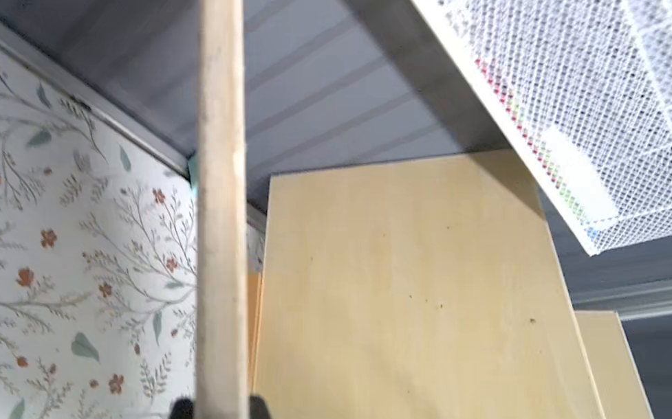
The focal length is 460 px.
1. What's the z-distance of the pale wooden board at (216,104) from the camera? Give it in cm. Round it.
The depth is 8 cm.
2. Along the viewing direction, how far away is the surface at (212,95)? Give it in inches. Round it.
Roughly 3 in from the viewpoint.
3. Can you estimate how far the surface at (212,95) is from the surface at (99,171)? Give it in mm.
Best guess: 431 mm.
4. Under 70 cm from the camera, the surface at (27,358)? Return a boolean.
True
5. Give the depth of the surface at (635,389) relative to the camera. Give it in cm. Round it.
It's about 64 cm away.
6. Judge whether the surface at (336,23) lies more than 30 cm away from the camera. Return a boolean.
True
